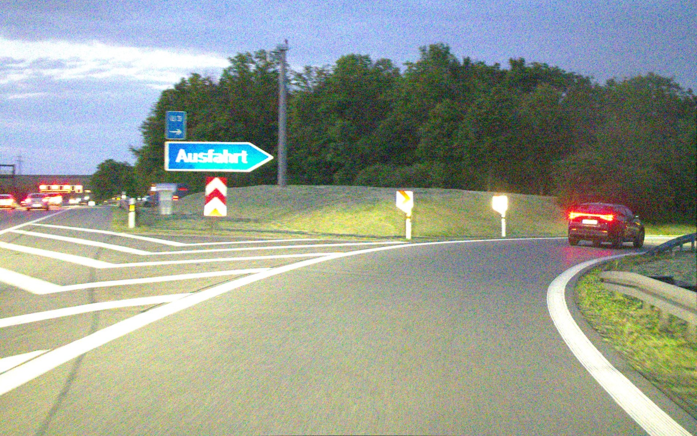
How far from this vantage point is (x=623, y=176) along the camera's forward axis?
6875cm

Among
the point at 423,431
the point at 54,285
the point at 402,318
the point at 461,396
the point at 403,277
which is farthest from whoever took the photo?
the point at 403,277

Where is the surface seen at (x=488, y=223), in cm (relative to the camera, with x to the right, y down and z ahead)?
(603, 43, 5252)

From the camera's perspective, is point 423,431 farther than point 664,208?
No

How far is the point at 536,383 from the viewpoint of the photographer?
10.5 metres

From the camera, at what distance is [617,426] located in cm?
855

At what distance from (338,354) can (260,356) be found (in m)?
0.88

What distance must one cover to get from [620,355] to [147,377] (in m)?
5.16

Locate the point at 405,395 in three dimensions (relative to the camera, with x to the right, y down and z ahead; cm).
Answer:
(45, 138, 947)

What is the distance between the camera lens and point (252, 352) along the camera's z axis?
37.4 feet

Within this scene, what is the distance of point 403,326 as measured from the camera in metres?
14.3

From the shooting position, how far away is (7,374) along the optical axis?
971 centimetres

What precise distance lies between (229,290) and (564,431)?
9778mm

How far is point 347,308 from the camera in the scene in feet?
52.4

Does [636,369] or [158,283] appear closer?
[636,369]

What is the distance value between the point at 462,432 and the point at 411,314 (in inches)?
293

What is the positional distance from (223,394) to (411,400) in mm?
1384

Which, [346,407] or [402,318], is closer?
[346,407]

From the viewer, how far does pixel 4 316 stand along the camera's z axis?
13.7 m

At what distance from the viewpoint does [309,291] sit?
18093mm

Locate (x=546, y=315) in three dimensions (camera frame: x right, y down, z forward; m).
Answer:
(2.67, 1.34, 16.53)

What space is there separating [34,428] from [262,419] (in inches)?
57.6

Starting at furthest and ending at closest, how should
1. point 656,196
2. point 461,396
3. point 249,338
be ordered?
point 656,196 > point 249,338 > point 461,396
